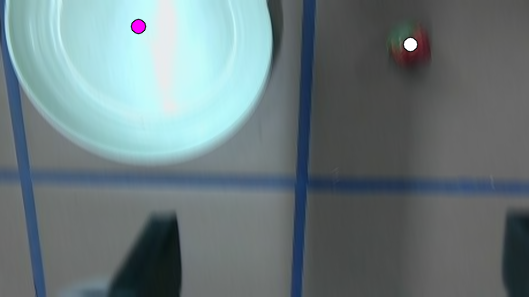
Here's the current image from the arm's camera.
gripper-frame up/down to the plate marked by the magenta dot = up 3.6 cm
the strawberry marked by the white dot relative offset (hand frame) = right 6.5 cm, then up 2.4 cm, then forward 26.1 cm
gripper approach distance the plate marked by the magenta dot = 27.2 cm
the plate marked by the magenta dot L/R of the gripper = left
